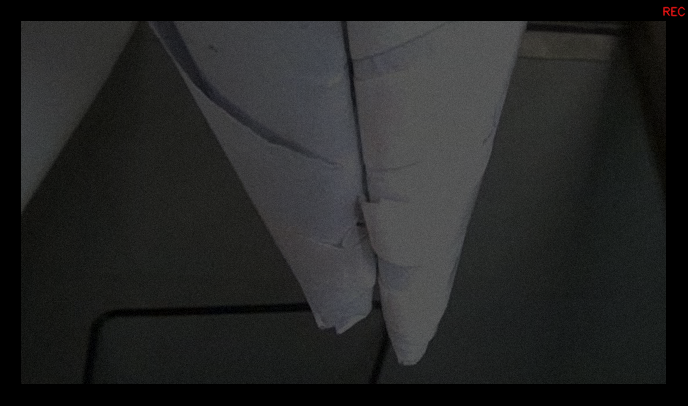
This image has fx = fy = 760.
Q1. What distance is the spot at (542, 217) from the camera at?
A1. 140 cm

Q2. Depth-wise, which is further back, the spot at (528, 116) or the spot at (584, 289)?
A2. the spot at (584, 289)

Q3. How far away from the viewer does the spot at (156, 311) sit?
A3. 166 cm

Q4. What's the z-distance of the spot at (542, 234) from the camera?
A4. 142 cm

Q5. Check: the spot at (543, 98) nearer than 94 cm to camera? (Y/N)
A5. N

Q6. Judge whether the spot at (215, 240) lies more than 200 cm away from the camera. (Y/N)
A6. N

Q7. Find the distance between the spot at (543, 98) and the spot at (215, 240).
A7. 69 cm

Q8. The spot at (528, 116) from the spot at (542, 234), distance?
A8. 28 cm

